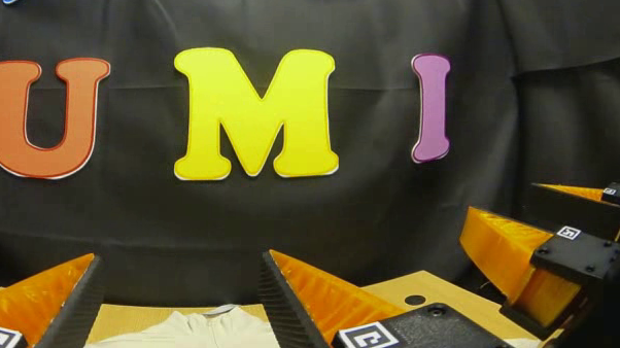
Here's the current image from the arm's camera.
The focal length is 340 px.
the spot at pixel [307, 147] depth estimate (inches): 25.9
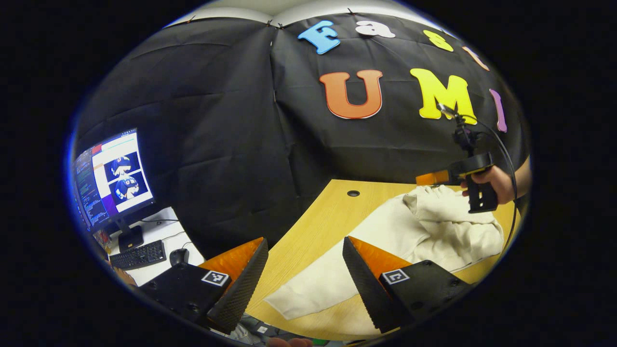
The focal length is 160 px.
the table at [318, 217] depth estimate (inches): 18.2
